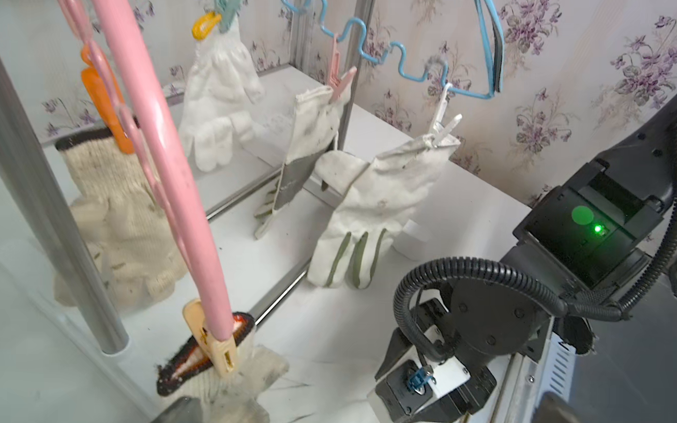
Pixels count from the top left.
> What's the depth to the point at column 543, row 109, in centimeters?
It's about 69.9 centimeters away.
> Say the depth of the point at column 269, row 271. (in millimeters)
That's 506 millimeters.
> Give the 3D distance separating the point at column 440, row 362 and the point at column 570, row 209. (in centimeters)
Around 15.7 centimeters.
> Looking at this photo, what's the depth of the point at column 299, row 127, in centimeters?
The camera is 40.7 centimeters from the point at column 299, row 127.
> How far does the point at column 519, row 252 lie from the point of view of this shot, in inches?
Roughly 9.8 inches from the viewpoint.
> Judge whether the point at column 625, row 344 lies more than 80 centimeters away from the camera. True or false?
false
